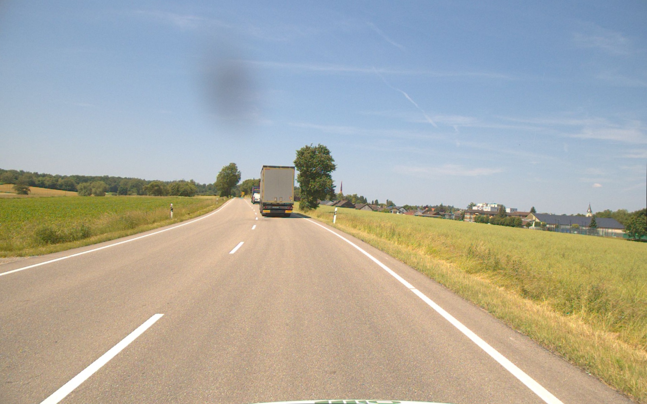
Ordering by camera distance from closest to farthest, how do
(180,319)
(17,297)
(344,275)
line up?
(180,319)
(17,297)
(344,275)

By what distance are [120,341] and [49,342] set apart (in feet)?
2.46

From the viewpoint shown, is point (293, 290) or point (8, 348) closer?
point (8, 348)

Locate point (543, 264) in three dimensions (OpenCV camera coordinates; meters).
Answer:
(6.95, 2.02, 17.67)

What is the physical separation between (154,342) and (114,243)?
41.1 feet

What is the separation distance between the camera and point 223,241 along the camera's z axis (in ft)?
62.5

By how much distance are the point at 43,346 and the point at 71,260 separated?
26.1ft

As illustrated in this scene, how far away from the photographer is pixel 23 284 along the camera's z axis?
955cm

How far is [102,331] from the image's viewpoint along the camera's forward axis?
639 cm

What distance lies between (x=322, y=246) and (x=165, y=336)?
11.8m

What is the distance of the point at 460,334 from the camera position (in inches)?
249

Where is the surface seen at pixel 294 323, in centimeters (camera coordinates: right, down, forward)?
(-43, 147, 673)

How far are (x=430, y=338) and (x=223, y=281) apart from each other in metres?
5.04

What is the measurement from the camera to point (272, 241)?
1962cm

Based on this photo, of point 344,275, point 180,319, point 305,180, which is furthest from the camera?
point 305,180

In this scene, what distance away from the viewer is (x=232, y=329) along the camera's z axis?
6.48 m

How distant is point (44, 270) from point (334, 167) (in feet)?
226

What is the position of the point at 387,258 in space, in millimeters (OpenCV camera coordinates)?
(1548, 1513, 14473)

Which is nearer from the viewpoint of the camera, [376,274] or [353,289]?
[353,289]

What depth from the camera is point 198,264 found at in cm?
1261

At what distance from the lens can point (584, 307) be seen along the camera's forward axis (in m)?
8.94

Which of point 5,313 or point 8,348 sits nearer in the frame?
point 8,348

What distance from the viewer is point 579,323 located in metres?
8.03
